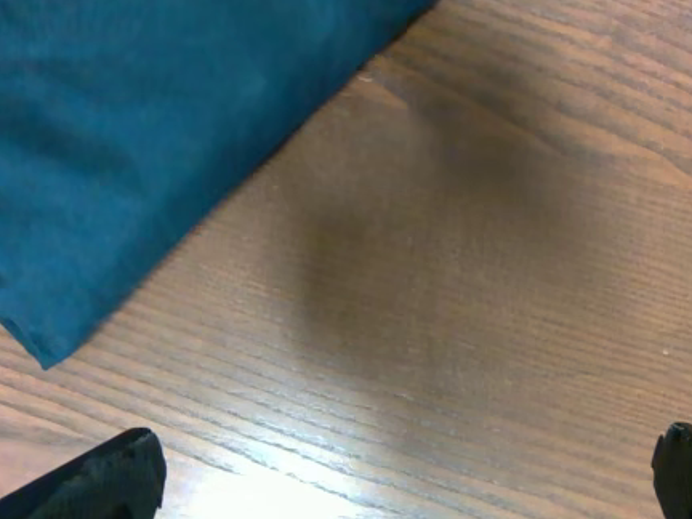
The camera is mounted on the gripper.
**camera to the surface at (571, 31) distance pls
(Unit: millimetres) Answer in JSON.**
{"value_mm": 261}

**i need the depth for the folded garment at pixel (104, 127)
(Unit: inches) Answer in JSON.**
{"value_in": 8.6}

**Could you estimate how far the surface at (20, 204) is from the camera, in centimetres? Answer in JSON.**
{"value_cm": 21.4}

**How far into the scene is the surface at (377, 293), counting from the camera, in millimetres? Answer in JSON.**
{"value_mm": 241}

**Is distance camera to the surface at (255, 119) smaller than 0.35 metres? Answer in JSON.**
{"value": true}

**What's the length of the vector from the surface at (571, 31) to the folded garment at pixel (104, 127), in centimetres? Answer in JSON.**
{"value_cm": 22.6}

